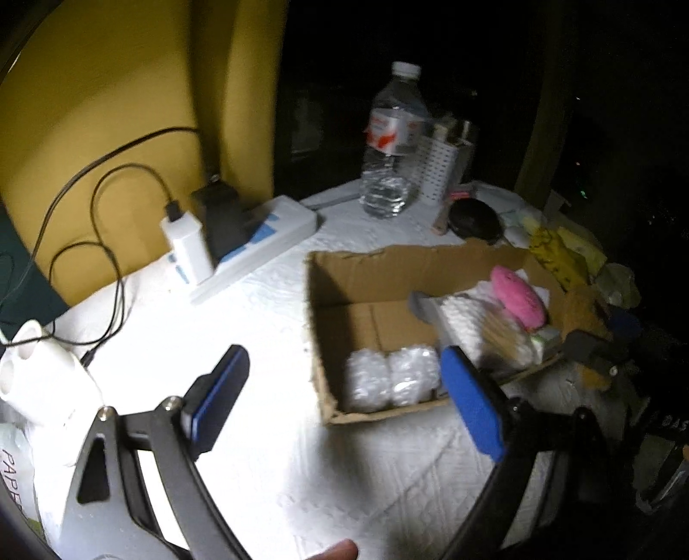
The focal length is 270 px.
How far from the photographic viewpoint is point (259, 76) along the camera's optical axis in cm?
17.6

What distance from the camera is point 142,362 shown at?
0.588ft

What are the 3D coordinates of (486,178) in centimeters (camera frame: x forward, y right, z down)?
(77.1, 49.8, -34.2)

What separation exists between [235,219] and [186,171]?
70 mm

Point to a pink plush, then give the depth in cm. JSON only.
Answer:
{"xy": [516, 297], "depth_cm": 20.4}

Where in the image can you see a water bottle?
(392, 142)

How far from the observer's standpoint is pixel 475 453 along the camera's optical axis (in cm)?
16.4

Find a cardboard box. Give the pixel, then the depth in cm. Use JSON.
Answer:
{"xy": [387, 258], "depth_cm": 22.4}

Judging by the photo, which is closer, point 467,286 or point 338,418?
point 338,418

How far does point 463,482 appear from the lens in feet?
0.481

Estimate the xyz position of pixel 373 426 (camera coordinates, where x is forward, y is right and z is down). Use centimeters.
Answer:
(18.1, 2.4, 11.5)

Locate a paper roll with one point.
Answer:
(38, 379)

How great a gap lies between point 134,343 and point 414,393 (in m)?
0.252

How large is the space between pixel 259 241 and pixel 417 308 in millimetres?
178

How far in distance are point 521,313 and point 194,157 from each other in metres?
0.333

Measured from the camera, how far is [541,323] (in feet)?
0.623

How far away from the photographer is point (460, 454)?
0.541 ft

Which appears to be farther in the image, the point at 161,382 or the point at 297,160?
the point at 297,160

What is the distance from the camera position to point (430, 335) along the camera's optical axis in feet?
0.792

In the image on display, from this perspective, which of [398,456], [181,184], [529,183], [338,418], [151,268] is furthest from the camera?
[529,183]

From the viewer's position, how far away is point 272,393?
0.623 ft
